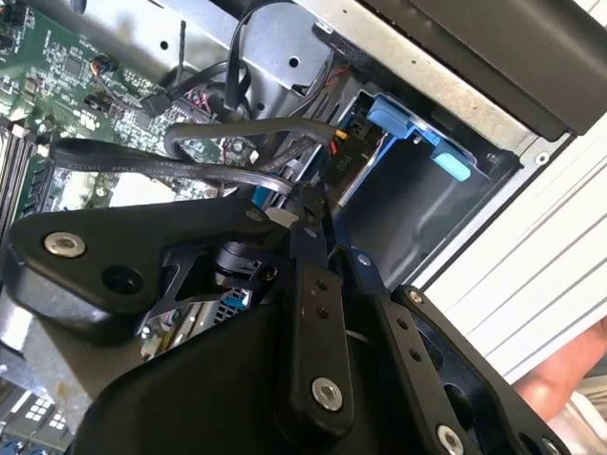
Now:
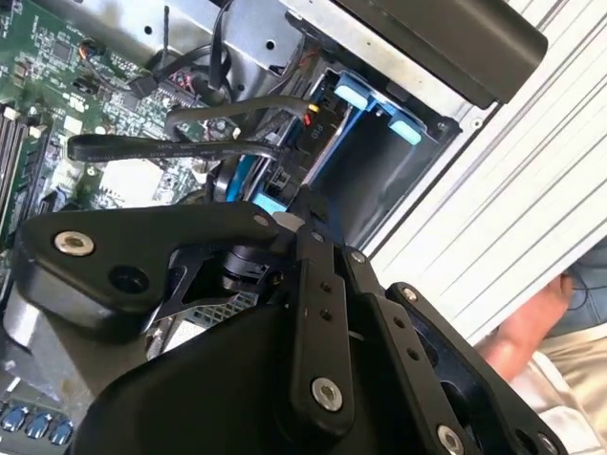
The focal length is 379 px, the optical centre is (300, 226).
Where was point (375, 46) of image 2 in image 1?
[420, 65]
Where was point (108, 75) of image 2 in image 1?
[121, 93]
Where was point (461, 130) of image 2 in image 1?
[521, 165]
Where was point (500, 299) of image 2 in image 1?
[538, 339]
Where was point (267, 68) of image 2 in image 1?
[289, 87]
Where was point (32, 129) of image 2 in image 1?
[40, 147]
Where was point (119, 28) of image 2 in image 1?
[133, 43]
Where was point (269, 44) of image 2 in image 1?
[292, 61]
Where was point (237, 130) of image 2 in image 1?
[255, 153]
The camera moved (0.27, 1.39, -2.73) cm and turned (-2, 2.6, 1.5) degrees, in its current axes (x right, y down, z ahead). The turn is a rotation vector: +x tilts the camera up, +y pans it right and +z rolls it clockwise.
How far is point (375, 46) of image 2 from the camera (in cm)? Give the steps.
In image 1: (420, 65)
Lens distortion: small
Without the rotation = (420, 65) rotated by (2, -2.6, -1.5) degrees = (399, 48)
Shift in x = 399 - 375 = 24 px
Pixels from centre = 399 - 300 = 99 px
Depth = (focal length · move right - pixels from centre · move ahead) / shift = (379 · 0.27 - 99 · (-2.73)) / 24 = (102.33 - (-270.27)) / 24 = 372.6 / 24 = 15.5 cm
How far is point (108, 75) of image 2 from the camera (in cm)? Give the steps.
In image 1: (121, 93)
Lens distortion: small
Without the rotation = (121, 93) rotated by (2, -2.6, -1.5) degrees = (93, 80)
Shift in x = 93 - 108 = -15 px
Pixels from centre = 93 - 300 = -207 px
Depth = (focal length · move right - pixels from centre · move ahead) / shift = (379 · 0.27 - (-207) · (-2.73)) / (-15) = (102.33 - 565.11) / (-15) = -462.78 / (-15) = 30.9 cm
